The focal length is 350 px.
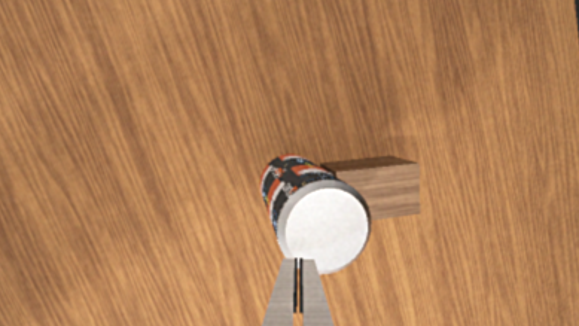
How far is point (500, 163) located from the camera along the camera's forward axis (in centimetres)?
34.5

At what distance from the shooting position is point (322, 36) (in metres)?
0.301

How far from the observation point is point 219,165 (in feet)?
0.995

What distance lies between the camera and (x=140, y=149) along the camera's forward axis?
292 millimetres

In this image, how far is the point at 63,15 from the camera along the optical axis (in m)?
0.271

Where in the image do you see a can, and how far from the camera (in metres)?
(314, 213), 0.181 metres

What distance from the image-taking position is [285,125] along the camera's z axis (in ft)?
1.007

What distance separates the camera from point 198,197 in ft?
0.998

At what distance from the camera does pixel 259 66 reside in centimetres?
29.7

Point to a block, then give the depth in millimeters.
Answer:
[381,183], 271 millimeters
